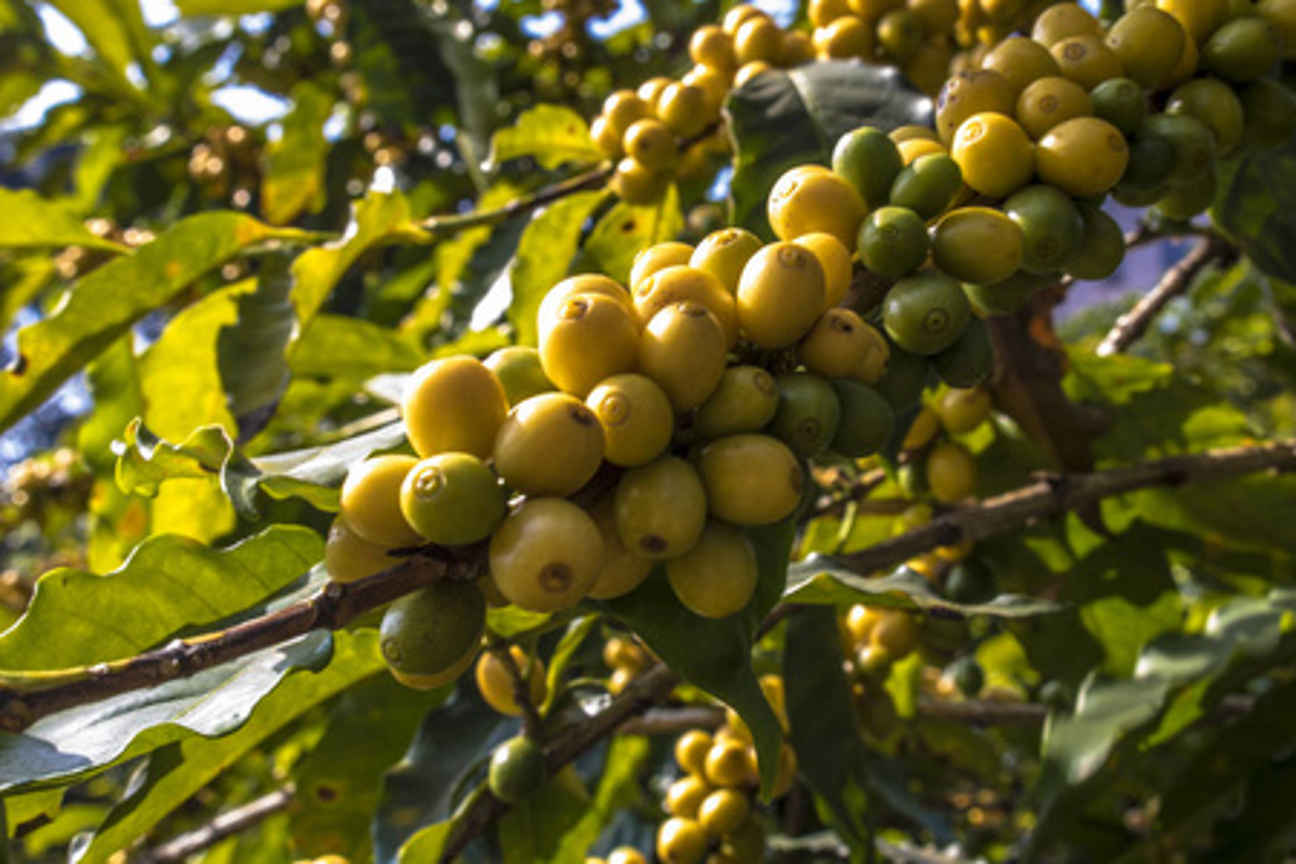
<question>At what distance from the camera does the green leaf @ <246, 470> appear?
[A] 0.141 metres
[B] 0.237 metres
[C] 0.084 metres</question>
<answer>B</answer>
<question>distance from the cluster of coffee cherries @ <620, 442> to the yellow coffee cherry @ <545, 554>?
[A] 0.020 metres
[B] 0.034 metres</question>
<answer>A</answer>
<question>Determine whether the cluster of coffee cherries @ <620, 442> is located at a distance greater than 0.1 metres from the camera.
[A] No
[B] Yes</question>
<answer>B</answer>
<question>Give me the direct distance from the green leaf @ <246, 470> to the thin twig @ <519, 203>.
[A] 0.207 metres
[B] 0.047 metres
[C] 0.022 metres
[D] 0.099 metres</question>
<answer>A</answer>
